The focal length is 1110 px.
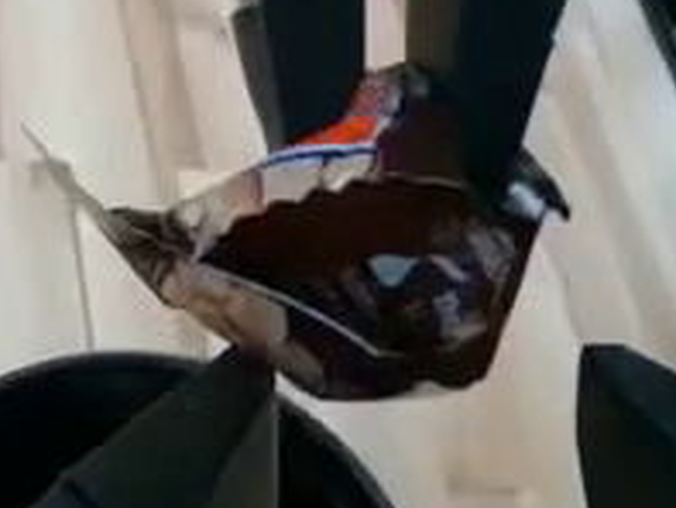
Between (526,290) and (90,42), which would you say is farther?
(526,290)

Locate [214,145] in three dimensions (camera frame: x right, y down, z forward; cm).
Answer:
(-5.2, -4.6, 46.4)

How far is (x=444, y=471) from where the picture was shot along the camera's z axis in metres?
0.438

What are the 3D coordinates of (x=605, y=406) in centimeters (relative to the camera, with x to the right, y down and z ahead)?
(2.3, 1.3, 9.7)

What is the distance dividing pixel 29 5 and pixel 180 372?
0.238 meters

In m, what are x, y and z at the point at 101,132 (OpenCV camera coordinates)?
(-0.095, -0.049, 0.442)

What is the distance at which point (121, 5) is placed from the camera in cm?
47.8

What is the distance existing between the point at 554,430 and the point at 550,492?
28 millimetres

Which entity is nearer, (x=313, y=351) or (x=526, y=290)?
(x=313, y=351)

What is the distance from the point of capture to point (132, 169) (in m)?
0.439

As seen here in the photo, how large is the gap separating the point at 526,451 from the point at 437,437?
0.140 ft

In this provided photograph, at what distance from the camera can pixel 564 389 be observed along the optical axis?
0.488 metres

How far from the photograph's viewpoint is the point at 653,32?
65.6 cm

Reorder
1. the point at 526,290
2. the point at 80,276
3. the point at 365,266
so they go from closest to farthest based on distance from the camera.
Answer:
1. the point at 365,266
2. the point at 80,276
3. the point at 526,290

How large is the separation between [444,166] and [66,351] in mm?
299

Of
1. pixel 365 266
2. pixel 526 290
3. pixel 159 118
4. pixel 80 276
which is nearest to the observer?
pixel 365 266

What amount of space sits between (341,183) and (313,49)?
17mm

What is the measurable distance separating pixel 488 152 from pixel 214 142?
354 mm

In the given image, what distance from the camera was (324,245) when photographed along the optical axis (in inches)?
4.22

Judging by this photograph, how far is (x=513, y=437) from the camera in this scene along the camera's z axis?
1.517ft

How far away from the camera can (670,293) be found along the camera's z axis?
0.549 meters

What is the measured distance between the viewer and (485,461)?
0.450 m

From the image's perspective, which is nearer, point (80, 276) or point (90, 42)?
point (80, 276)
